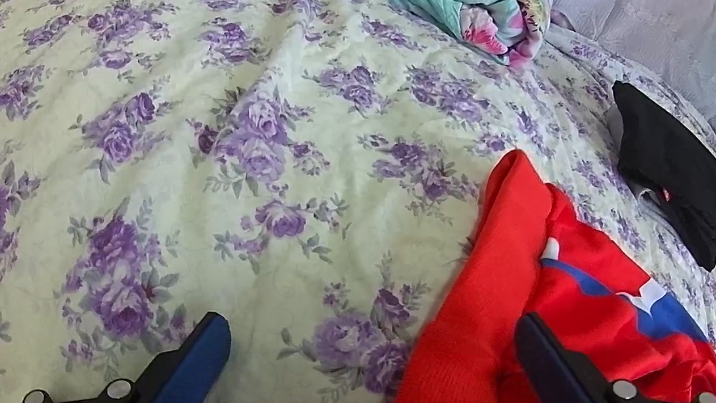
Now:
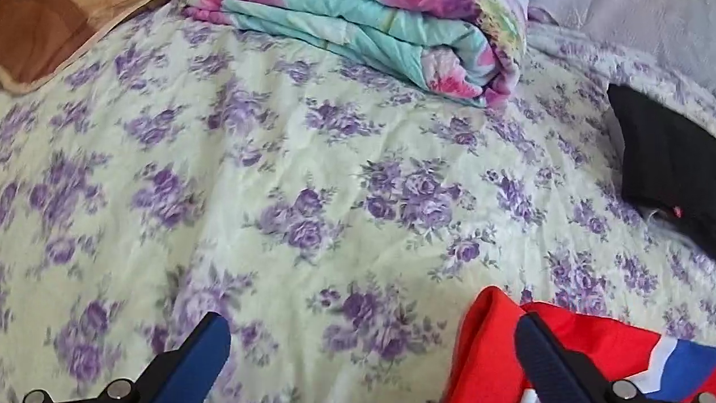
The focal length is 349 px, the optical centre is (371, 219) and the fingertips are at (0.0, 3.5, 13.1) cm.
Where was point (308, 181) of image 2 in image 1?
[363, 61]
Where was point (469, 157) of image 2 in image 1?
[495, 88]
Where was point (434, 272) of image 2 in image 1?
[469, 147]
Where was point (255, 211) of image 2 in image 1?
[315, 69]
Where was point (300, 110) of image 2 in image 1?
[357, 17]
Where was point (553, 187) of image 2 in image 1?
[560, 140]
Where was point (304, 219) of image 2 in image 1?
[359, 84]
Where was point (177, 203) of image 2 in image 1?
[242, 49]
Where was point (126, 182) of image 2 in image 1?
[194, 26]
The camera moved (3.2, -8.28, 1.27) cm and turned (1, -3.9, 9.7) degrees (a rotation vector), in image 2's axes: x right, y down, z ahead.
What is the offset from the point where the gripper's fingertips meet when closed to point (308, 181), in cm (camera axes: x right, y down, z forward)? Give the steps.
In image 1: (363, 61)
Lens distortion: too large to triangulate
Depth ≈ 22.4 cm
Right of the camera = (x - centre x) × depth / focal length = (308 - 371) × 22.4 / 349 = -4.0 cm
Down from the camera = (y - centre y) × depth / focal length = (181 - 219) × 22.4 / 349 = -2.4 cm
From the fingertips = (right, down, depth) - fingertips = (-4.0, -2.4, 22.4) - (0.0, 3.5, 13.1) = (-4.0, -5.9, 9.3) cm
If I closed now, would that point be between the fingertips? no
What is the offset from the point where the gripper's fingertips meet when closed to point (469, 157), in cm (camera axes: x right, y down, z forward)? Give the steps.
In image 1: (495, 88)
Lens distortion: too large to triangulate
Depth ≈ 26.6 cm
Right of the camera ≈ 7.8 cm
Down from the camera ≈ -4.9 cm
From the fingertips = (right, down, depth) - fingertips = (7.8, -4.9, 26.6) - (0.0, 3.5, 13.1) = (7.8, -8.4, 13.5) cm
If I closed now, would that point be between the fingertips? no
